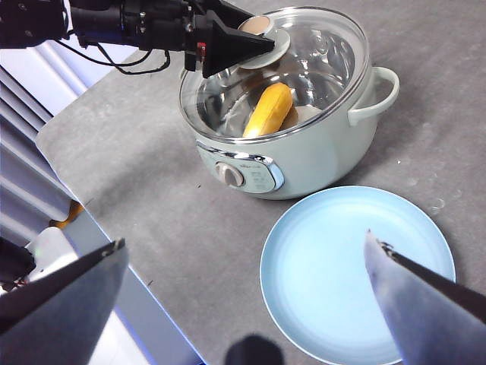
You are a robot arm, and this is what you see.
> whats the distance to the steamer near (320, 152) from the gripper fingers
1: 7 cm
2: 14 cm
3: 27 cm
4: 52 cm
3
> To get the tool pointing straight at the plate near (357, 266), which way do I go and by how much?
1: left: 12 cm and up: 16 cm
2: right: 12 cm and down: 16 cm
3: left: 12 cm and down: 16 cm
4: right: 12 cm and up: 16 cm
2
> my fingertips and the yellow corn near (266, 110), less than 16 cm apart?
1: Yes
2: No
2
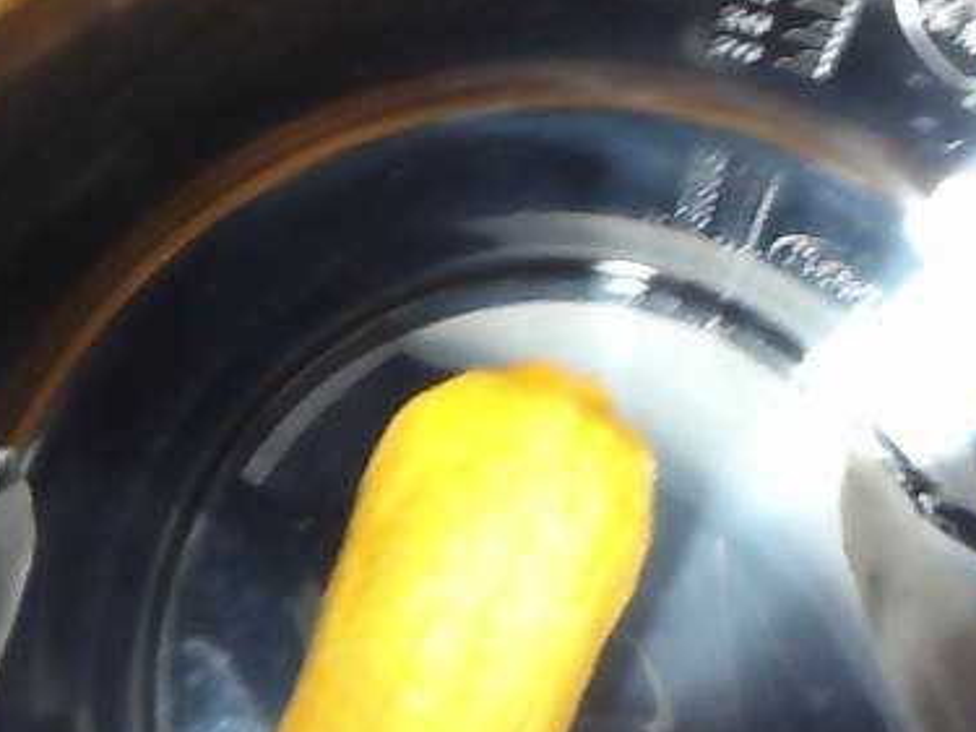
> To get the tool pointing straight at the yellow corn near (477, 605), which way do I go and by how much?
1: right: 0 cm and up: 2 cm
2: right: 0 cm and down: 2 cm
2
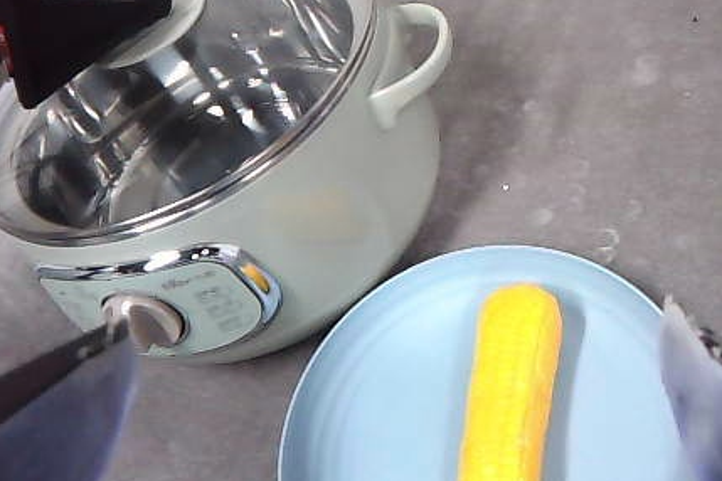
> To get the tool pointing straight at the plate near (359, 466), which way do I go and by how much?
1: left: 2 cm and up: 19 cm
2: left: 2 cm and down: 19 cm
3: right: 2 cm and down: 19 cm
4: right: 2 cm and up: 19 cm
2
